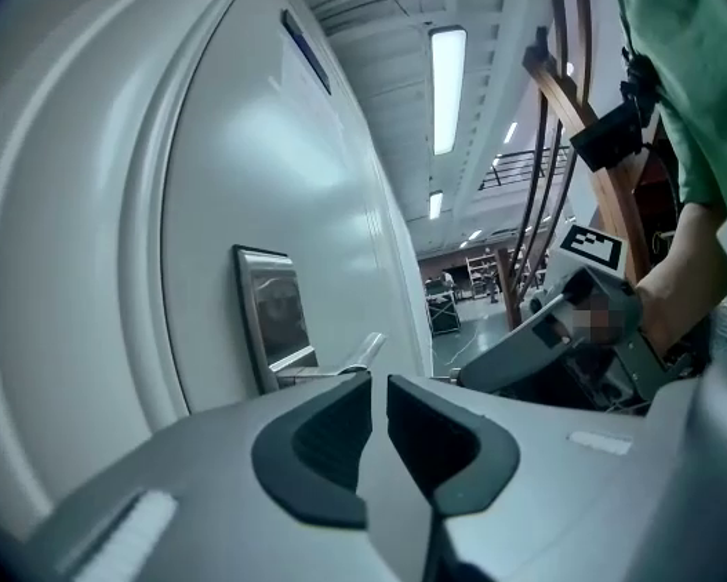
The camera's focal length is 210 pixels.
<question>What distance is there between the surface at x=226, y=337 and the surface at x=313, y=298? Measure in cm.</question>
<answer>12.9 centimetres</answer>
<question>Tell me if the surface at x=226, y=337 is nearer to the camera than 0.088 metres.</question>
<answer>no</answer>
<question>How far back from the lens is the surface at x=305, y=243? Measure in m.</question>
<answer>0.259 metres</answer>
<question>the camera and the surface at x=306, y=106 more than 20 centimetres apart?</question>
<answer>yes</answer>
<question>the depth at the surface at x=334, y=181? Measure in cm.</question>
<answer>40.2 centimetres</answer>
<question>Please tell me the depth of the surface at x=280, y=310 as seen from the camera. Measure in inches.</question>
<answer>7.1 inches</answer>
